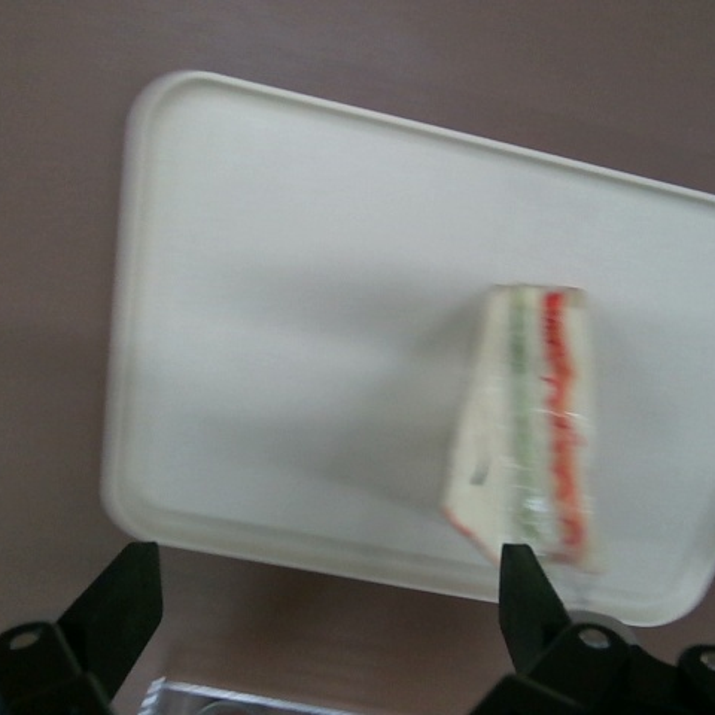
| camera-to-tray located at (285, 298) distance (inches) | 12.3 |
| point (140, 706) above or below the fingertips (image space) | below |
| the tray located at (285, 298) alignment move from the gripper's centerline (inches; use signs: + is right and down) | [-1.5, -2.5] |
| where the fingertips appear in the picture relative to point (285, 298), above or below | below |
